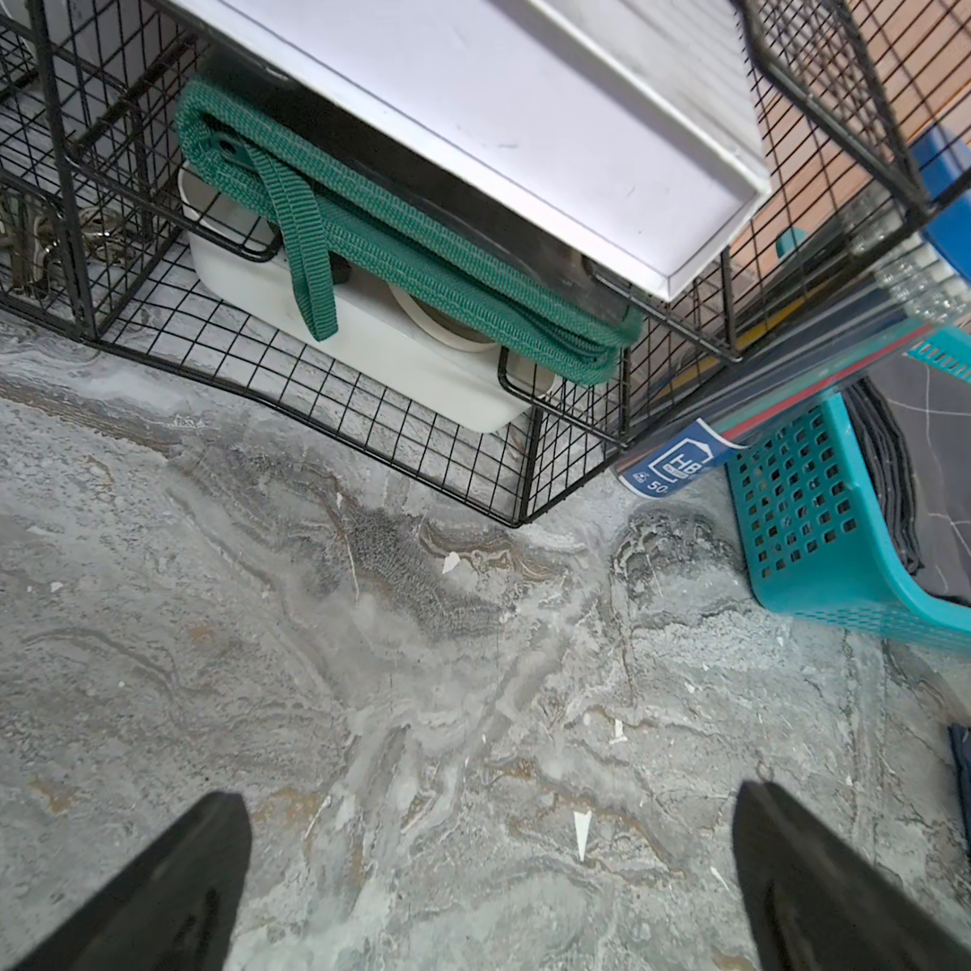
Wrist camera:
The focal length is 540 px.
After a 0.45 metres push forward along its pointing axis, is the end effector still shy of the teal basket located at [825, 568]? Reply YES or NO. NO.
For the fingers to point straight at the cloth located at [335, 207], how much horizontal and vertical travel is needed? Left 0.05 metres; up 0.09 metres.
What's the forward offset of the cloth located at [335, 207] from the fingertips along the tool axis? Approximately 0.15 metres.
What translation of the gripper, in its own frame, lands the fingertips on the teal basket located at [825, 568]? Right 0.18 metres; down 0.08 metres; forward 0.19 metres.
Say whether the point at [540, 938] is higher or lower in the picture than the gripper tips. Lower.
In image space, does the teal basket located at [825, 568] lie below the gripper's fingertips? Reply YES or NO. NO.
